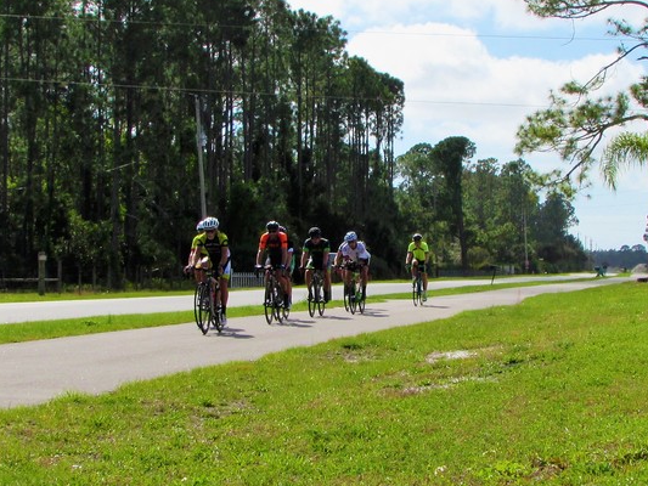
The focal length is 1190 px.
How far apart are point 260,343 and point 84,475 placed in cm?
997

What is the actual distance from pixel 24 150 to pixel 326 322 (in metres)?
50.6

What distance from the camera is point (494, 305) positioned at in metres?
28.5

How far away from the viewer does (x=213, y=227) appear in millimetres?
19493

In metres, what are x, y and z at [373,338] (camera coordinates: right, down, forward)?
(0.71, 1.35, 16.88)

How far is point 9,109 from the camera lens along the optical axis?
6629 centimetres

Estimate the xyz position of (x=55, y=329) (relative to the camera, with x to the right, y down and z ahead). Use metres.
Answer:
(-4.12, 1.33, 18.42)

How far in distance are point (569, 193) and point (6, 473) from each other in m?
36.9

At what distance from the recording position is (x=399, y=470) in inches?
263

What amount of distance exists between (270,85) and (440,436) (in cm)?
7141

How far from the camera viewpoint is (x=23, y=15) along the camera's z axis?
6067 cm

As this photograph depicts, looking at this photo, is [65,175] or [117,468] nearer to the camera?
[117,468]

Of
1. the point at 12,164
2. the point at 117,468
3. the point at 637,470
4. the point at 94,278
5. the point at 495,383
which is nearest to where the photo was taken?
the point at 637,470

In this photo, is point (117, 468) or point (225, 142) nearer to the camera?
point (117, 468)

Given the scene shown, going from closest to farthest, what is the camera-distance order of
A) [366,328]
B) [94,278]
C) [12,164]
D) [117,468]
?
1. [117,468]
2. [366,328]
3. [94,278]
4. [12,164]

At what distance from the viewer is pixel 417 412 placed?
889 cm

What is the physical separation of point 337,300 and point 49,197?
120ft

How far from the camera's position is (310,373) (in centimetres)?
1195

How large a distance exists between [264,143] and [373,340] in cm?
6247

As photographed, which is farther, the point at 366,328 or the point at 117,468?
the point at 366,328

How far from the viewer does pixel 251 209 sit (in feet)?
217

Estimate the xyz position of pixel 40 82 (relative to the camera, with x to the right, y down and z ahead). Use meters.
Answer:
(-15.09, -8.60, 63.73)

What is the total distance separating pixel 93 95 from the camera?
64.3 meters
